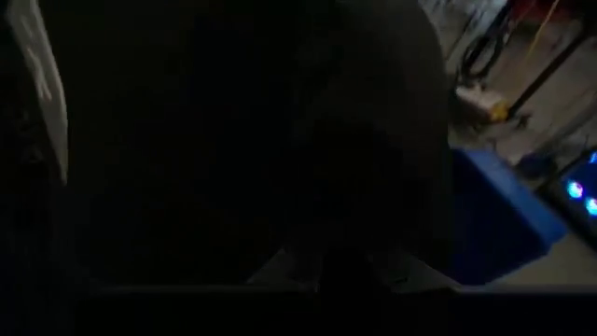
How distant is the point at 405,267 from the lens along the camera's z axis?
6.5 cm

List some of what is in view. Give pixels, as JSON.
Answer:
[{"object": "backpack", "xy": [233, 140]}]

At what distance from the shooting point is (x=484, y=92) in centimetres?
213.4

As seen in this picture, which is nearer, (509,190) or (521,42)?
(509,190)

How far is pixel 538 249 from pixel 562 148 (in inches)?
59.60

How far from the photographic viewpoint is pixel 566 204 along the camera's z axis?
5.782 feet

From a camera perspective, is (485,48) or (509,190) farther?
(485,48)

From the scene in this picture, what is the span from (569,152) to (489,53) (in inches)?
33.35

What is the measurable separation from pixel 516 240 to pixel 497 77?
70.59 inches

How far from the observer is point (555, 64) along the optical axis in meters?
1.777

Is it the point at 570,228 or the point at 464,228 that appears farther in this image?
the point at 570,228

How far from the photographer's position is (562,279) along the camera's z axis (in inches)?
59.16

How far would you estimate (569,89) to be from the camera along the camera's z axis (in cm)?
235.8

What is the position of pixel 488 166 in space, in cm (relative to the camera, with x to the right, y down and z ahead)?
(68.0, -1.0, 109.1)

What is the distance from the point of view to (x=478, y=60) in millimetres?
2219

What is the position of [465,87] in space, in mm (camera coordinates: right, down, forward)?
(1194, -592, 2176)

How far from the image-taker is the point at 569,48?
1.695 metres

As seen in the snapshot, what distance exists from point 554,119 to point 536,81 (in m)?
0.610
